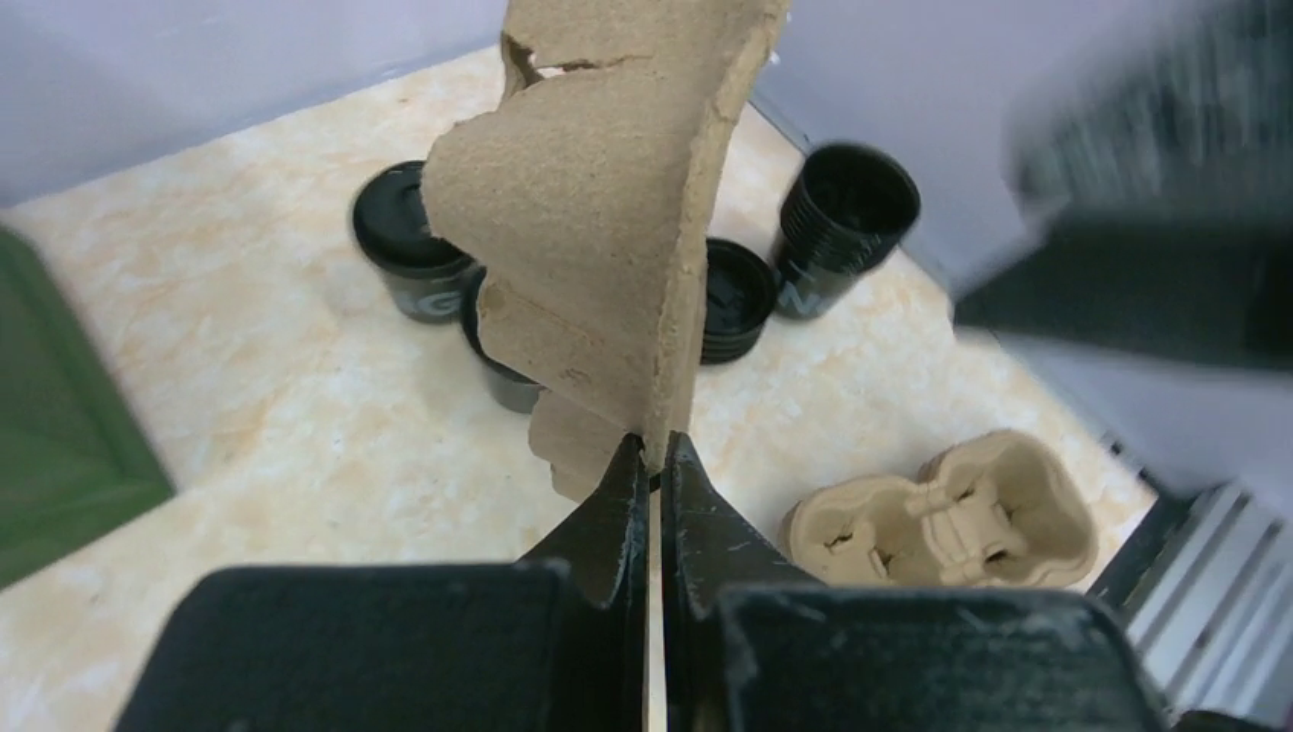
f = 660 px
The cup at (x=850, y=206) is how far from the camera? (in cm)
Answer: 47.5 centimetres
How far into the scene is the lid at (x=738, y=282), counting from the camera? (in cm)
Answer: 50.7 centimetres
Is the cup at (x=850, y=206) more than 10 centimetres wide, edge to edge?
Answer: no
